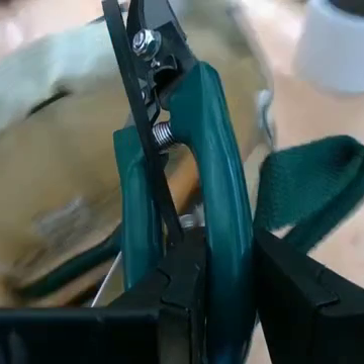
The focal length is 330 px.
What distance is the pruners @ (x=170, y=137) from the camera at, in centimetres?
10.9 centimetres
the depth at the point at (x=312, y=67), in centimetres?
31.8 centimetres
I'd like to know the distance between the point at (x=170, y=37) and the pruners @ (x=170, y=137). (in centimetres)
3.5 centimetres
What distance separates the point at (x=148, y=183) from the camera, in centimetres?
11.1 centimetres
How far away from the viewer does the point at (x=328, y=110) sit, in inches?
12.1 inches
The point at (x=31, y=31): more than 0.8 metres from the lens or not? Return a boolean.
false
